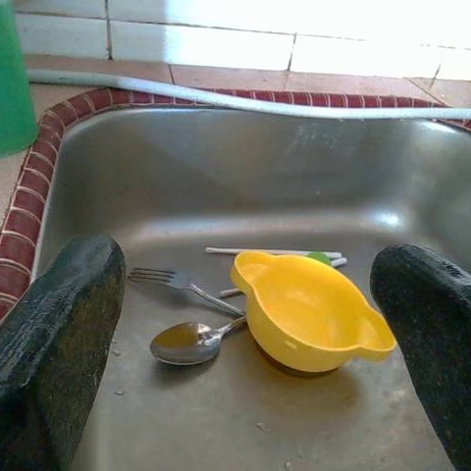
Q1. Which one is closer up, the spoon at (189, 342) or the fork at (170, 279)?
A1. spoon

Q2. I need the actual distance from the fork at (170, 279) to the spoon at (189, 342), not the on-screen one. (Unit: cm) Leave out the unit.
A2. 7.8

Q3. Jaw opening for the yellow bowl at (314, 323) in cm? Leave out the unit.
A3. 12.0

